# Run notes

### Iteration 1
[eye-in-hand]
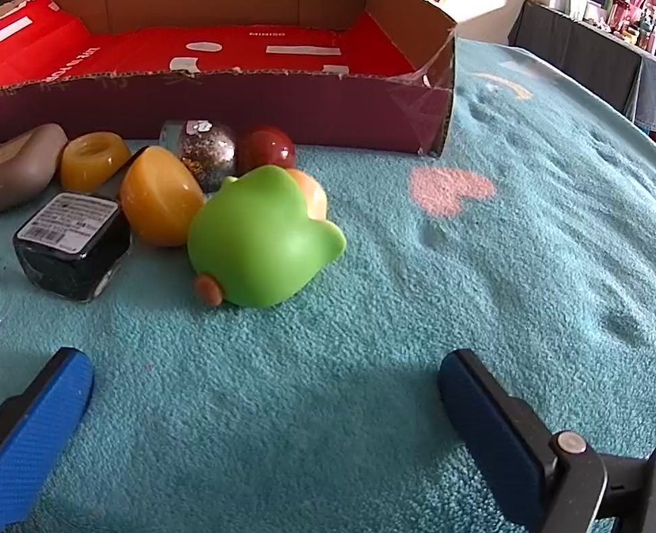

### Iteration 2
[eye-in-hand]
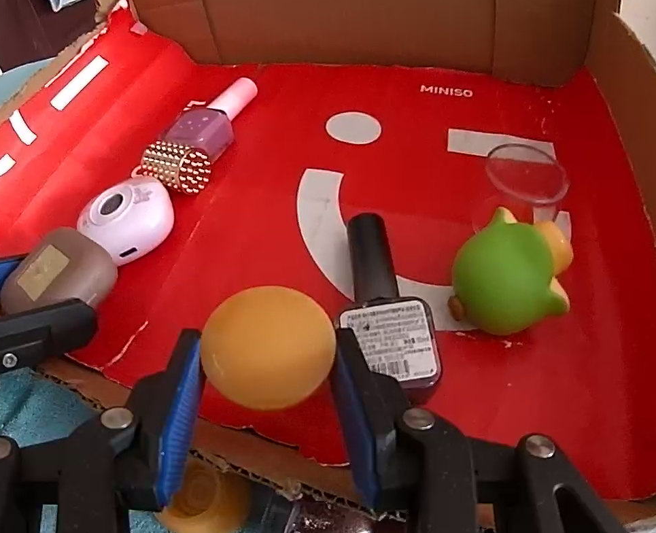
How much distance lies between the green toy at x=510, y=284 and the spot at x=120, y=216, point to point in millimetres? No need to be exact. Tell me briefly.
Somewhere around 165 millimetres.
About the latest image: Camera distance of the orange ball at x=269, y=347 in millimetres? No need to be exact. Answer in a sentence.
I'd say 107 millimetres.
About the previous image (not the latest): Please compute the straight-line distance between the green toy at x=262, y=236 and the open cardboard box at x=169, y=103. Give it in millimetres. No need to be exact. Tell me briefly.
Estimated: 107 millimetres.
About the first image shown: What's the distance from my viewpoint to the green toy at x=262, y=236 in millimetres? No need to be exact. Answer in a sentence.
The depth is 114 millimetres.
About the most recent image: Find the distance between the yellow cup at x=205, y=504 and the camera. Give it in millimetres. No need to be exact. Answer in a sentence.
The depth is 113 millimetres.
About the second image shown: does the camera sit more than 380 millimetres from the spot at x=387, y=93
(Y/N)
N
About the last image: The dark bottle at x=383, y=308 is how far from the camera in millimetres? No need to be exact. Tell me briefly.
141 millimetres.
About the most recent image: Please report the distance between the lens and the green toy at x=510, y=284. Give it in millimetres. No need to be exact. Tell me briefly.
134 millimetres.
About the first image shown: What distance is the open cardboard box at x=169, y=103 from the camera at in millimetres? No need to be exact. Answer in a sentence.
The depth is 175 millimetres.
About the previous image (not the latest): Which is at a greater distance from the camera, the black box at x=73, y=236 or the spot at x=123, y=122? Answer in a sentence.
The spot at x=123, y=122 is further.
